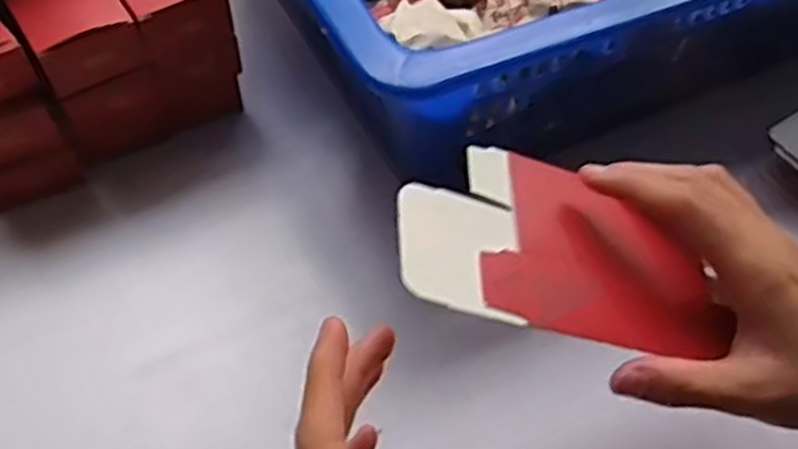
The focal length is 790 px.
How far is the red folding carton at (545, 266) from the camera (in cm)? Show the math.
Edges: (397, 228), (726, 311)
Physical span: about 12.7 cm
Apparent span = sqrt((726 - 397)^2 + (311 - 228)^2) = 339 px
Distance = focal length * physical span / apparent span = 790 * 12.7 / 339 = 29.6 cm
